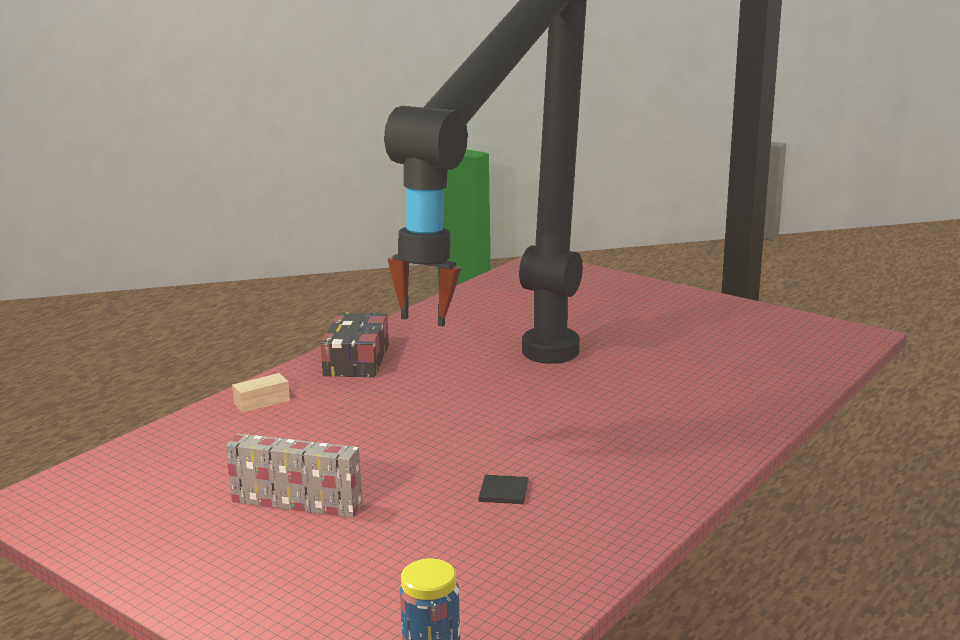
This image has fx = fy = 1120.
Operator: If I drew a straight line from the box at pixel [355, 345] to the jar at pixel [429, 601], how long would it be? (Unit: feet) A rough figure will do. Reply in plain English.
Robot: Going straight from the box at pixel [355, 345] to the jar at pixel [429, 601] covers 3 feet.
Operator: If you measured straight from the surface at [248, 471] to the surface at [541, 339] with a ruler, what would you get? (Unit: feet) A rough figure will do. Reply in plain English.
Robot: In the real scene, the surface at [248, 471] and the surface at [541, 339] are separated by 2 feet, point to point.
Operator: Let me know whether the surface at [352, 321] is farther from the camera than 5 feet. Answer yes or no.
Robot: Yes
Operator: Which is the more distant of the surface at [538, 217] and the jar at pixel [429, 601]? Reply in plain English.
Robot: Of the surface at [538, 217] and the jar at pixel [429, 601], the one farther from the camera is the surface at [538, 217].
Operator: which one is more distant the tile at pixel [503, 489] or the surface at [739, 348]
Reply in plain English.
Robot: Of the tile at pixel [503, 489] and the surface at [739, 348], the one farther from the camera is the surface at [739, 348].
